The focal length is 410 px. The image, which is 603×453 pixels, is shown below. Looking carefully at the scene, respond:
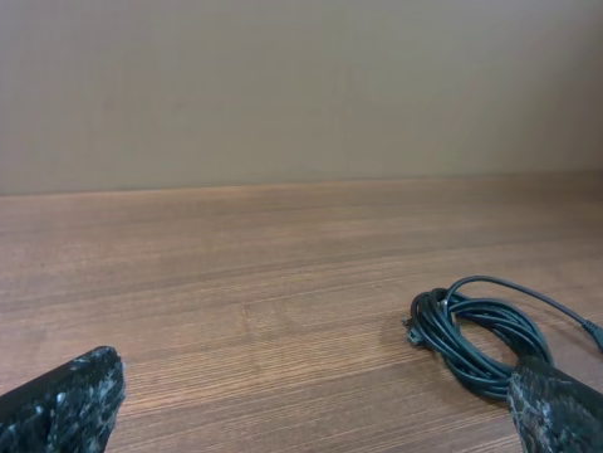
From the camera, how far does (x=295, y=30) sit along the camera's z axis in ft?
1.815

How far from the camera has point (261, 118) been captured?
60.0 cm

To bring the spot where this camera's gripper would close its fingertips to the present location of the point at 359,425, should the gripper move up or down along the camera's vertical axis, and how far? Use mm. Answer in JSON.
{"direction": "down", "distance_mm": 106}

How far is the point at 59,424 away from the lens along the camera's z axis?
76mm

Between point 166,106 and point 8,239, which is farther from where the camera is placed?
point 166,106

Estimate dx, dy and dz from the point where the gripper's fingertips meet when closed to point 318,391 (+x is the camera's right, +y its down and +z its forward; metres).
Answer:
(0.009, 0.091, 0.211)

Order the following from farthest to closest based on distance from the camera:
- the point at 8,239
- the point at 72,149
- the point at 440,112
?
the point at 440,112 → the point at 72,149 → the point at 8,239

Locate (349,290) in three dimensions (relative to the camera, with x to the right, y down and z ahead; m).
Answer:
(0.050, 0.065, 0.419)

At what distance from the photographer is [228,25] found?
0.529m

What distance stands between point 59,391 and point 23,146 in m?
0.571

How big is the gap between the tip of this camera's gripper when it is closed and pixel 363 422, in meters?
0.221

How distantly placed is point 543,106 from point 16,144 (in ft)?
2.738

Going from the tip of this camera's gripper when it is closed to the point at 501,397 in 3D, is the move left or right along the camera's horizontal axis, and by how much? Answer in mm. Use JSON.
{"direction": "right", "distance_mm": 148}

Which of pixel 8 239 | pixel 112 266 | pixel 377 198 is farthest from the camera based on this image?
pixel 377 198

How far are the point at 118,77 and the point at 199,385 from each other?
407mm

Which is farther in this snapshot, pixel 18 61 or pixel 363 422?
pixel 18 61

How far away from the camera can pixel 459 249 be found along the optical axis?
19.98 inches

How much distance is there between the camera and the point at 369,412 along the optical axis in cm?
29.3

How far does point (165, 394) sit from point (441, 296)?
242mm

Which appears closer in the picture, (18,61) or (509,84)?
(18,61)

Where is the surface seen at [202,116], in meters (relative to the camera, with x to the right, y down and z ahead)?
(-0.137, -0.153, 0.576)

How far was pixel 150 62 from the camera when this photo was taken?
0.526m

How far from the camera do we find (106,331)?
1.144 ft

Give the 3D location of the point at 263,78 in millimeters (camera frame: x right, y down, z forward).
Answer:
(-53, -206, 573)

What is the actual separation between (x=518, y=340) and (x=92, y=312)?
1.244 ft

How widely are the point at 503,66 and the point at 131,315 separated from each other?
0.667 m

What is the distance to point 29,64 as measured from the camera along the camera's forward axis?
495 millimetres
